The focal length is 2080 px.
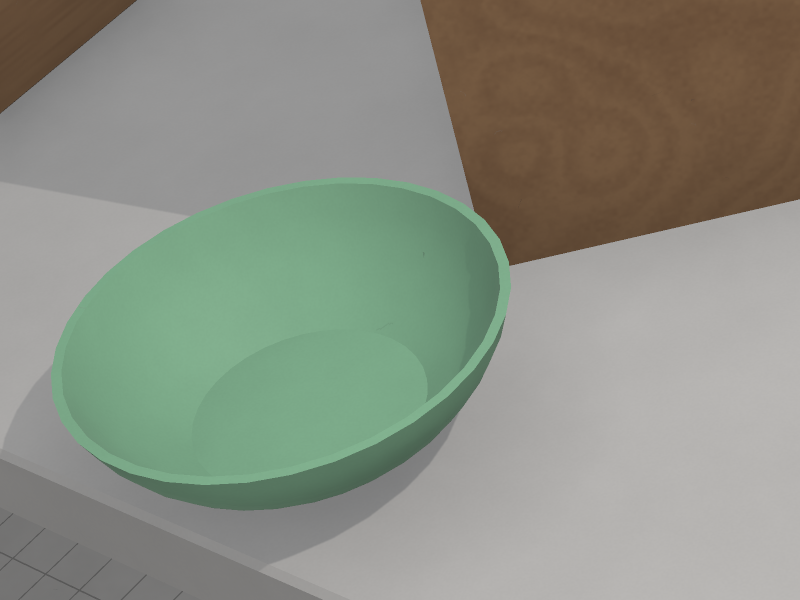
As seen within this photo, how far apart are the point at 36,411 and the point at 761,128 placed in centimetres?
23.0

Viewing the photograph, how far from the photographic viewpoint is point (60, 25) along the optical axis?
2.555 ft

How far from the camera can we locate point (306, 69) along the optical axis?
0.744m

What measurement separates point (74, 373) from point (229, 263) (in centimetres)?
6.6

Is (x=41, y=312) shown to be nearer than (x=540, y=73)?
No

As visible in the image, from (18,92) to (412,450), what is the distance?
298 millimetres

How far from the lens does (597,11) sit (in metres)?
0.575

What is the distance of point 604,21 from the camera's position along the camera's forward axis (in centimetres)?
57.8

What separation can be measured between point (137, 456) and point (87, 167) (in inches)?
7.24

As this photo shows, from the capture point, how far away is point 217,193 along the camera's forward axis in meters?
0.693

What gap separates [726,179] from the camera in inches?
24.11

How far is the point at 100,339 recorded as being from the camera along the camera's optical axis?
0.594 meters

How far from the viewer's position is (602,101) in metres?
0.593

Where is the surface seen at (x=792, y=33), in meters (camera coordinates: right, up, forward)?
(0.110, 0.075, 0.584)

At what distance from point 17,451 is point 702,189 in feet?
0.708

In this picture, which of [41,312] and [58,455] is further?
[41,312]

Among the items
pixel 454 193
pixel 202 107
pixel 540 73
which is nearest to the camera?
pixel 540 73

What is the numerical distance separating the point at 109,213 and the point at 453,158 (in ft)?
0.388

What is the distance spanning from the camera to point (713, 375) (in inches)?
22.29

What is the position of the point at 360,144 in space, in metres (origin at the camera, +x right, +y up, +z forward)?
(-0.013, 0.052, 0.697)

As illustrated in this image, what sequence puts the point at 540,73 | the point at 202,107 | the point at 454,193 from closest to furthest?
the point at 540,73 < the point at 454,193 < the point at 202,107

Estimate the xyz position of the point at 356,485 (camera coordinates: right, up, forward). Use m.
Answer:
(-0.011, -0.048, 0.538)
